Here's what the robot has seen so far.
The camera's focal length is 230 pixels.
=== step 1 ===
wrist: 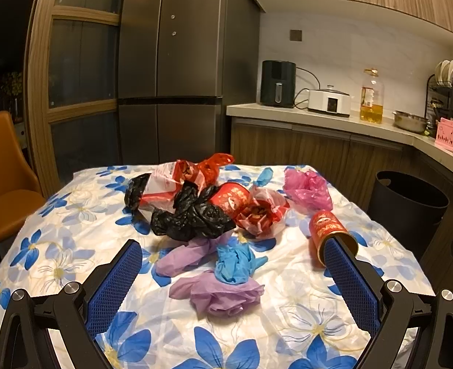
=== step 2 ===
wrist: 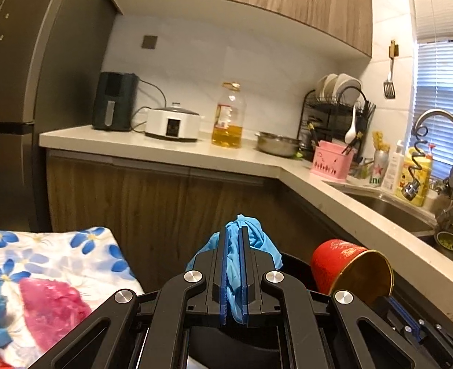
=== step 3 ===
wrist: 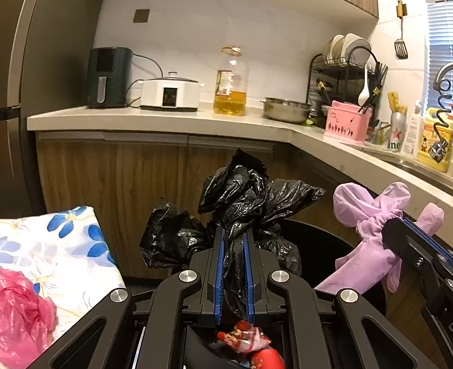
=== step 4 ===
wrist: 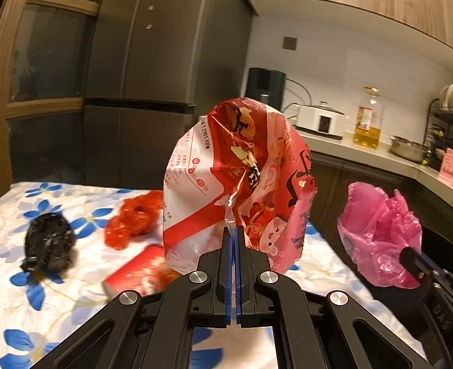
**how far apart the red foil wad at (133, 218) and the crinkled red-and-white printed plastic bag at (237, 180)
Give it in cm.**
approximately 22.8 cm

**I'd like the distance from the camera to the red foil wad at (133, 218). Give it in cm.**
approximately 31.6 cm

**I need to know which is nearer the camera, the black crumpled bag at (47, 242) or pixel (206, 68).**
the black crumpled bag at (47, 242)

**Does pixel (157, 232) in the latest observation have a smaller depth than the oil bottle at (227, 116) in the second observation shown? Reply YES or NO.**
YES

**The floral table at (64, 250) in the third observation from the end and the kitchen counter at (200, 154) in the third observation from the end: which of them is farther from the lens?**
the kitchen counter

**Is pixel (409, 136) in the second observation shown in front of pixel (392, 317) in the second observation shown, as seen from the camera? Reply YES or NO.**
NO

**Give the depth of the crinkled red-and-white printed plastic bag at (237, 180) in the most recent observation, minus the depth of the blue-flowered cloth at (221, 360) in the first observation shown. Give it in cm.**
-3.2 cm

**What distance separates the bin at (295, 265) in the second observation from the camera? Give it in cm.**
approximately 37.4 cm

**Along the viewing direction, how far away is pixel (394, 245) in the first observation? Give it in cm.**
approximately 35.1 cm

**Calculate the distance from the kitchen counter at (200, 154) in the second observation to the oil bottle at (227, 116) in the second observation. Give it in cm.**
approximately 40.3 cm

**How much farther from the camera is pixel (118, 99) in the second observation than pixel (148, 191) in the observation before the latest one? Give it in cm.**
20.3 cm

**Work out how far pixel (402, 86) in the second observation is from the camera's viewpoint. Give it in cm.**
approximately 78.3 cm

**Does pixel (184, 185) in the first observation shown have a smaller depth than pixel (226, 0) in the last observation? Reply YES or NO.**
YES

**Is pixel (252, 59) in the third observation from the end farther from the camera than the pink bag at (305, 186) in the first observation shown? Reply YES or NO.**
YES

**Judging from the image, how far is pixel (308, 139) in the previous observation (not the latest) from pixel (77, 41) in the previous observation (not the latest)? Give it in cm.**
approximately 115.4 cm

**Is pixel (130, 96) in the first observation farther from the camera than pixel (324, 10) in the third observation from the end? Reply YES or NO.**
YES

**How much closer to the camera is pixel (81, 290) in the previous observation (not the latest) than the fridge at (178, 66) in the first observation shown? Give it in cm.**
78.2 cm

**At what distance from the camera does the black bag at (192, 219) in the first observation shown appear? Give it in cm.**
approximately 30.1 cm

